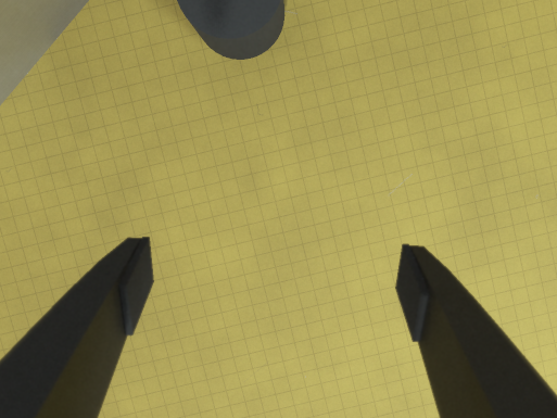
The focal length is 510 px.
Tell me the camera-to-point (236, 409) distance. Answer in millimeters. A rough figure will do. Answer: Around 266mm.
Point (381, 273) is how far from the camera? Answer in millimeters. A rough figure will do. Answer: It's about 257mm away.
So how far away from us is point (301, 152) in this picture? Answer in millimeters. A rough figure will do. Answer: Around 252mm.
